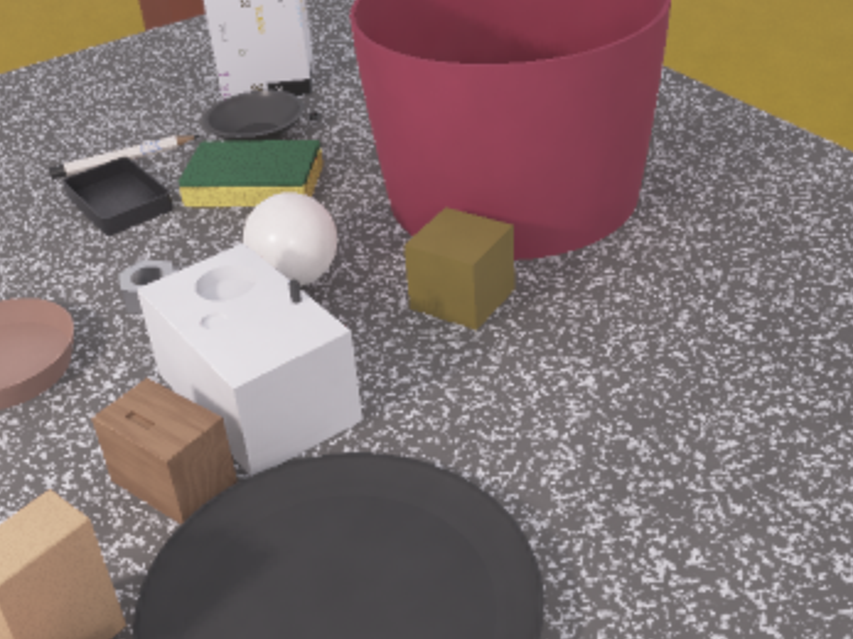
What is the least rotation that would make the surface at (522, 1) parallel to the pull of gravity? About 5°
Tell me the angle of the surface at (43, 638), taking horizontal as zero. About 90°
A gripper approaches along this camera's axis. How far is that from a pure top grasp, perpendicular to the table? About 53°
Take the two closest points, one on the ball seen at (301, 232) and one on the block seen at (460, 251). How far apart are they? About 0.06m
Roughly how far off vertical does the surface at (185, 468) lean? About 0°
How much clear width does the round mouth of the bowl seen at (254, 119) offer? About 0.08m
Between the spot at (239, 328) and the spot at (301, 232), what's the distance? About 0.13m
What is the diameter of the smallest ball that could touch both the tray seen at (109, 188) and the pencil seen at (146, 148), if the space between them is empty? About 0.02m
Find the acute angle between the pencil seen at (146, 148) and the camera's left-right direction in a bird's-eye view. About 22°
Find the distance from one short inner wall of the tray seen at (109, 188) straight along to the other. About 0.09m
